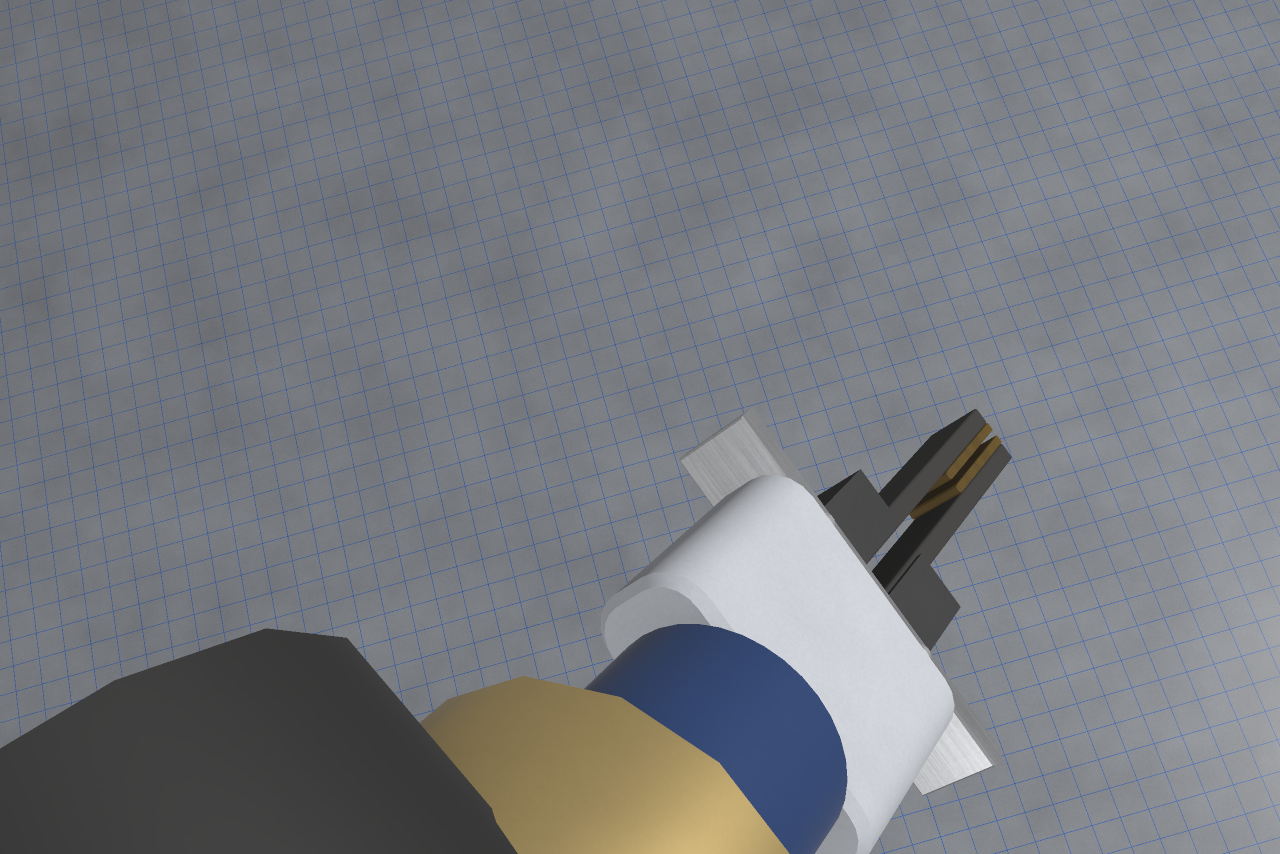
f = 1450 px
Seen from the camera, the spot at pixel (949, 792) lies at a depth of 70.1 cm.
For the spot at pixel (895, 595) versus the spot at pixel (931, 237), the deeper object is the spot at pixel (931, 237).
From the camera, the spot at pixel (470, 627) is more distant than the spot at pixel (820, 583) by 46.3 cm.
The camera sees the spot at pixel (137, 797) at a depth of 15.2 cm.
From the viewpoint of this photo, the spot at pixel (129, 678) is 16.1 cm away.
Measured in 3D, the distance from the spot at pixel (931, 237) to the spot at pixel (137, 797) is 70.3 cm.
